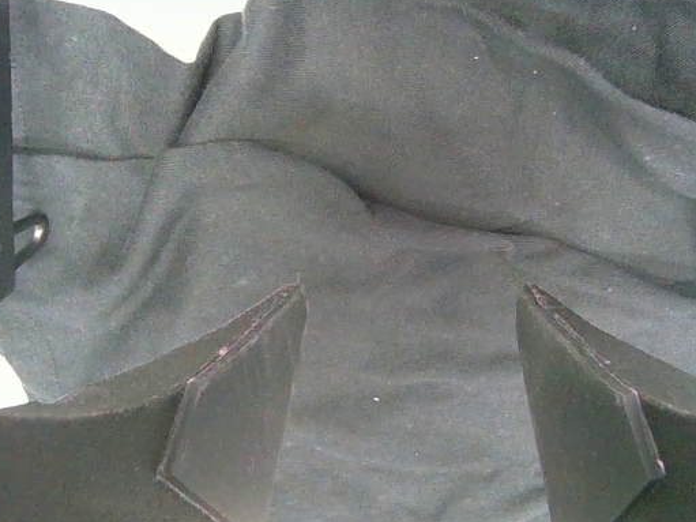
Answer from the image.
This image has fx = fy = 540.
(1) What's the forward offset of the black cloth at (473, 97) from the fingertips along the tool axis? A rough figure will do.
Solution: 5 centimeters
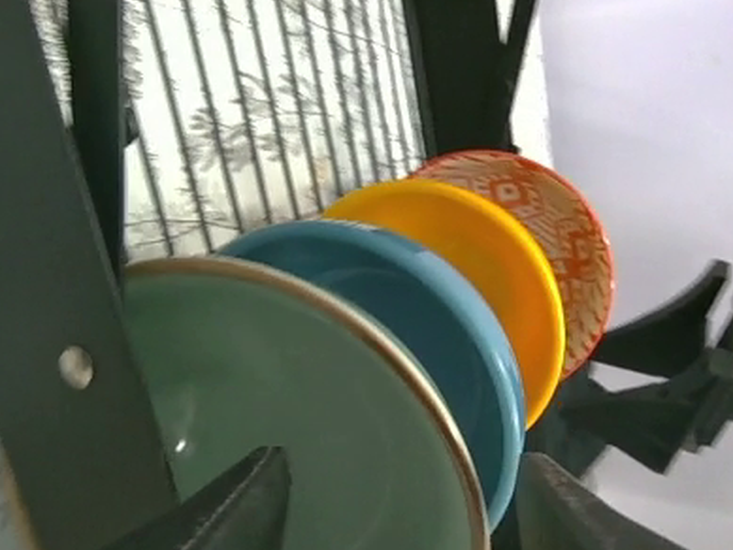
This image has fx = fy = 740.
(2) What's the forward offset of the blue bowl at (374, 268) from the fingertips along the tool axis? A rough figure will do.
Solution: 7 centimeters
